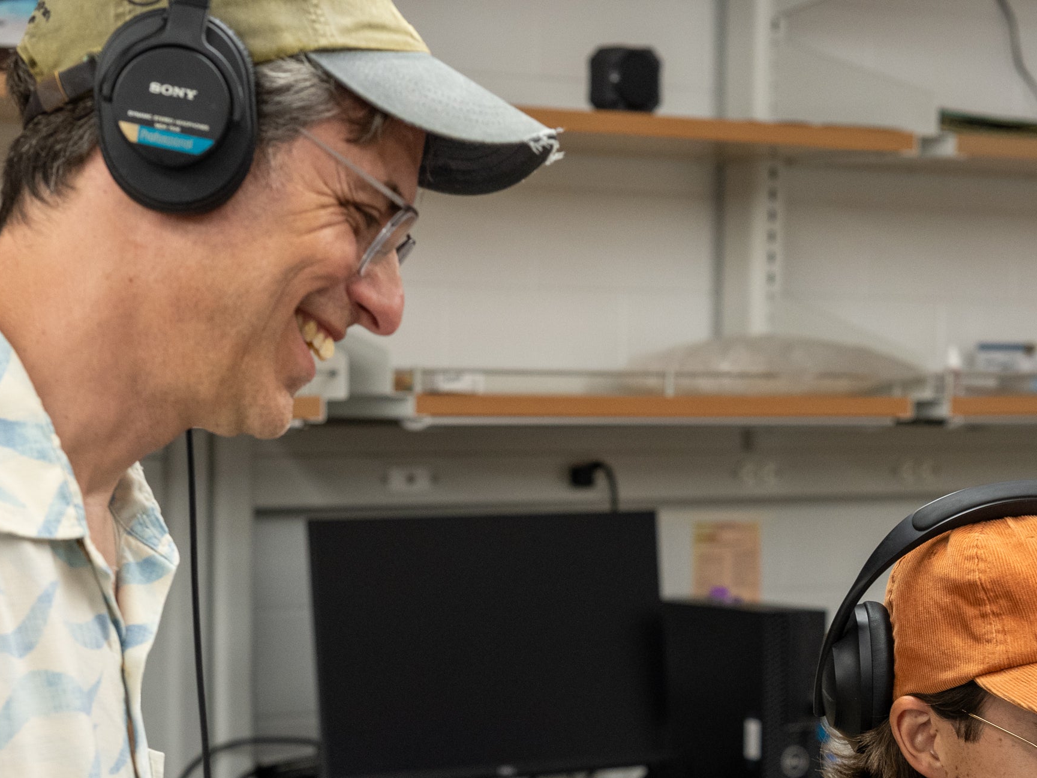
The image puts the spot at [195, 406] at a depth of 2.54 m.
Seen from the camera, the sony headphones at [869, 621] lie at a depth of 2.91 m.
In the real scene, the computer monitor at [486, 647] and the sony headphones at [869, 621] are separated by 1.68 m, point to point.
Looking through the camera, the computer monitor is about 4.54 m away.
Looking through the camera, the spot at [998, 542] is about 2.86 m away.
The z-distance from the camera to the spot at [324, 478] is 4.75 m.
